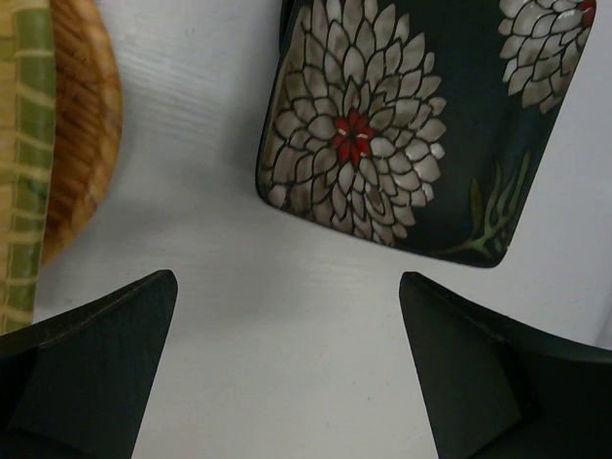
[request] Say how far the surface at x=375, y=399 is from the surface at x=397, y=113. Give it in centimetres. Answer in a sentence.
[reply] The surface at x=397, y=113 lies at a distance from the surface at x=375, y=399 of about 22.3 cm.
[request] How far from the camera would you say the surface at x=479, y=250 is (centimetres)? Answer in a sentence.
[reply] Relative to the camera, the surface at x=479, y=250 sits at a depth of 25.1 cm.
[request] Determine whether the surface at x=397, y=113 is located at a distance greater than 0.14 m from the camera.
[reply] Yes
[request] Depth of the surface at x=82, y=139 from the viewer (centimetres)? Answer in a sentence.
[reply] The surface at x=82, y=139 is at a depth of 15.9 cm.
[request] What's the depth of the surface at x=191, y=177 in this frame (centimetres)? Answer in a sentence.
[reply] Relative to the camera, the surface at x=191, y=177 sits at a depth of 19.9 cm.
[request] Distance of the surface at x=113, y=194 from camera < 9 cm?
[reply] No
